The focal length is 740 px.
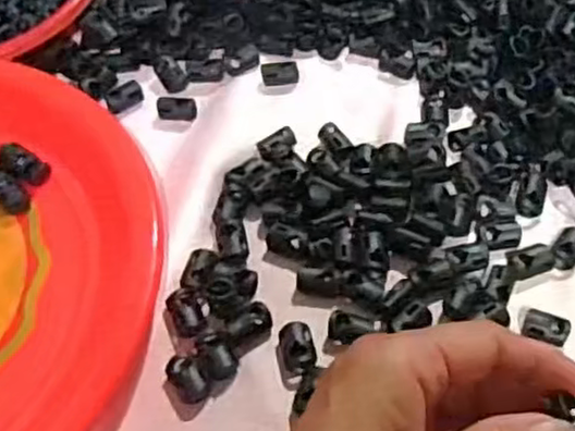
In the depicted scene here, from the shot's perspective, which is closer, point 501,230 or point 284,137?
point 501,230

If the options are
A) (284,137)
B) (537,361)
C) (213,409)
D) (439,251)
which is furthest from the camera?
(284,137)

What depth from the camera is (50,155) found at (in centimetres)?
38.1

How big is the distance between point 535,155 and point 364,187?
3.50 inches

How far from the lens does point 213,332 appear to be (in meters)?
0.329

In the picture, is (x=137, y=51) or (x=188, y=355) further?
(x=137, y=51)

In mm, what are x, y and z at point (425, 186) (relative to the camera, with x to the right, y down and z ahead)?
(67, -14, 358)

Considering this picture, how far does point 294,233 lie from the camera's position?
35.0 centimetres

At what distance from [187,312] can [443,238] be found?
0.405 ft

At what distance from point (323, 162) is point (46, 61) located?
16.1 centimetres

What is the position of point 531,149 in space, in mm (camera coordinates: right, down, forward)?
(123, -33, 363)

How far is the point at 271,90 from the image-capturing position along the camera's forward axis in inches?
15.98

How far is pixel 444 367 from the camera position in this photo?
251 mm

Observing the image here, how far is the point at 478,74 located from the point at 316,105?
0.301 ft

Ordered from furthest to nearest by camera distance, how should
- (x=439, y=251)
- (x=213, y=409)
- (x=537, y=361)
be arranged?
(x=439, y=251) > (x=213, y=409) > (x=537, y=361)

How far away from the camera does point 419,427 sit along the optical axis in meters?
0.242

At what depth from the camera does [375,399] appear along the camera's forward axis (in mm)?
235

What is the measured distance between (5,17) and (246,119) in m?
0.147

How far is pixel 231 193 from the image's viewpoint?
364mm

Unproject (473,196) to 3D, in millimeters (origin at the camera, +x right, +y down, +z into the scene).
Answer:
(91, -9, 357)

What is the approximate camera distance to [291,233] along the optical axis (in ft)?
1.148

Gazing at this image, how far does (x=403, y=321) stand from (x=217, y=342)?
0.265ft

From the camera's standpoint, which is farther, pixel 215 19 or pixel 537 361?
pixel 215 19
